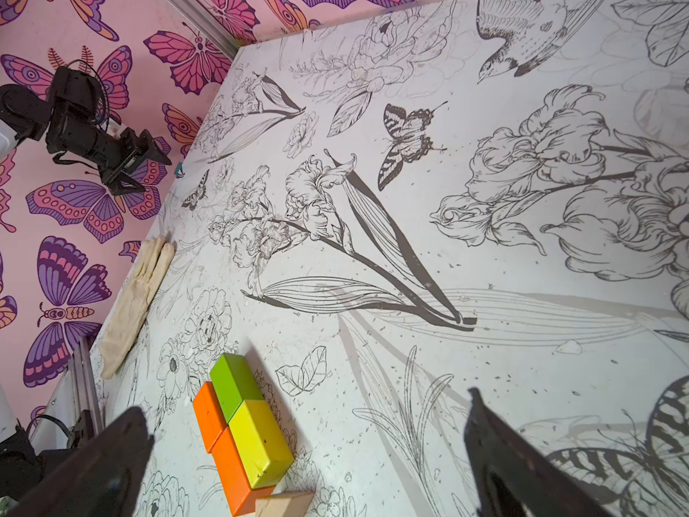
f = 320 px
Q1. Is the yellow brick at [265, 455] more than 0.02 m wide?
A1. Yes.

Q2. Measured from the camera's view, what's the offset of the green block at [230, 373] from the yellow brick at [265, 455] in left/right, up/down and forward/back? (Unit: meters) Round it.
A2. left 0.04, then up 0.04, then forward 0.06

